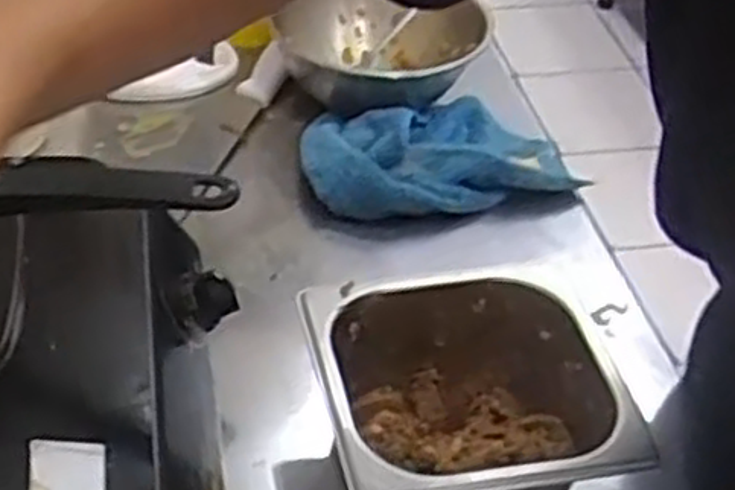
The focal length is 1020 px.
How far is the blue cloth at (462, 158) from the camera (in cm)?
84.8
